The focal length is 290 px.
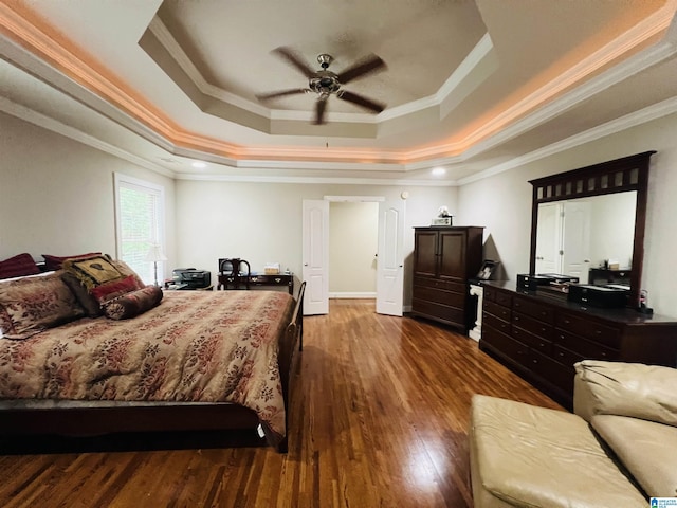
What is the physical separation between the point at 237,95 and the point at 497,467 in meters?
3.72

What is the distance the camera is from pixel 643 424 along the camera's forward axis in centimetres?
137

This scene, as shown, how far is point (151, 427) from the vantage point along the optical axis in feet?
6.32

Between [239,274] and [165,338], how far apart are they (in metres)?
3.05

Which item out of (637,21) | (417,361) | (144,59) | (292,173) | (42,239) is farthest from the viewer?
(292,173)

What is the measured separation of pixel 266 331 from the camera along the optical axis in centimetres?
211

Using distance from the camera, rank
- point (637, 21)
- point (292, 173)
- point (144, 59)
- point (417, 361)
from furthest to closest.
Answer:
point (292, 173), point (417, 361), point (144, 59), point (637, 21)

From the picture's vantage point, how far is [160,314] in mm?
2377

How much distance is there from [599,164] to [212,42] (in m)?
3.57

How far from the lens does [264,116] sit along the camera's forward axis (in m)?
3.56

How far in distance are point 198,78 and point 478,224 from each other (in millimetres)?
4394

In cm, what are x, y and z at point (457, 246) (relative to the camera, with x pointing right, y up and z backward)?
(183, 12, -443)

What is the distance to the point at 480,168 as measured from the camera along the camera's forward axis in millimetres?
4445

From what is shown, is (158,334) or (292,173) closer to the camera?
(158,334)

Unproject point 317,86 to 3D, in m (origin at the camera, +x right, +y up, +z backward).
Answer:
(-0.17, 1.36, -2.34)

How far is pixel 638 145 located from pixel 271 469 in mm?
3804

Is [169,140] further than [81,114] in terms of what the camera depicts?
Yes

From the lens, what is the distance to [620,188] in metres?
2.56

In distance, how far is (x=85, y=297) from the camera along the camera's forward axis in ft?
7.22

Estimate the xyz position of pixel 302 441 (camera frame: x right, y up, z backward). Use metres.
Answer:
(-0.26, -1.34, -2.06)

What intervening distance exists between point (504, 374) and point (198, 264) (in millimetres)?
4878

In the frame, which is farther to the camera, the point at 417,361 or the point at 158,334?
the point at 417,361

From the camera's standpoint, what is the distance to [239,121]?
3.33 m
